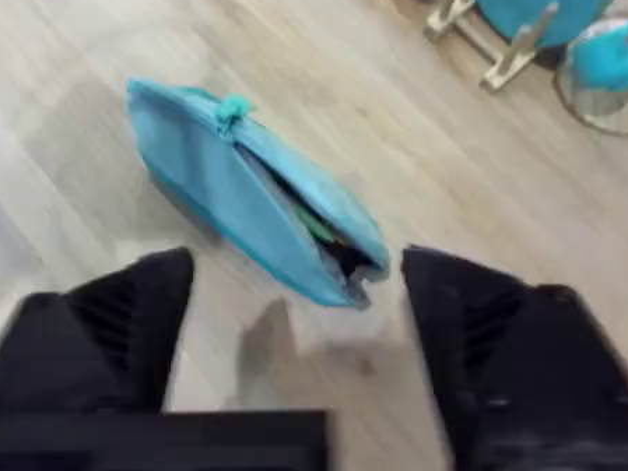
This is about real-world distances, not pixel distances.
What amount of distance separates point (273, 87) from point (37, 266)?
0.25m

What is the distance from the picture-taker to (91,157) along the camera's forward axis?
436 mm

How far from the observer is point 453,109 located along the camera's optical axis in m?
0.43

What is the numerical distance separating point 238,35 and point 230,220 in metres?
0.18

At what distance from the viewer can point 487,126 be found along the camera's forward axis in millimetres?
428

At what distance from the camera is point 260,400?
392mm

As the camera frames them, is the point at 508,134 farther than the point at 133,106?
Yes

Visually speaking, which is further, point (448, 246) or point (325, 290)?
point (448, 246)

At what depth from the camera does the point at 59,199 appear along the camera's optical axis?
42.9 cm

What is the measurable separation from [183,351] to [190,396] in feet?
0.11

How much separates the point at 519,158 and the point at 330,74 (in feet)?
0.56

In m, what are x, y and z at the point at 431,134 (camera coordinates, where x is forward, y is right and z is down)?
(0.428, 0.097, -0.084)

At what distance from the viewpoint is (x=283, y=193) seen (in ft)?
1.14

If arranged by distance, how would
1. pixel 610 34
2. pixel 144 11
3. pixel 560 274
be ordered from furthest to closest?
pixel 144 11 > pixel 560 274 > pixel 610 34

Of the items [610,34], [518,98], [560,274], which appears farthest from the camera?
[518,98]

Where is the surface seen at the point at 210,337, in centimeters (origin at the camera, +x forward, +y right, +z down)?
(40.2, -8.2, 8.0)

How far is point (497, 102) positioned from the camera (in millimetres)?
431

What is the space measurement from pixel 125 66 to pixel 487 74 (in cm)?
31.3

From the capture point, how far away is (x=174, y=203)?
42.5 cm

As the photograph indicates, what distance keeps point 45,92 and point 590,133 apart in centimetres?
47.0

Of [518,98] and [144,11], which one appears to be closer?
[518,98]

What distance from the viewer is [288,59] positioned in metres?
0.45

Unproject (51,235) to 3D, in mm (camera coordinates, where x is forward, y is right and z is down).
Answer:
(423, -222, 0)
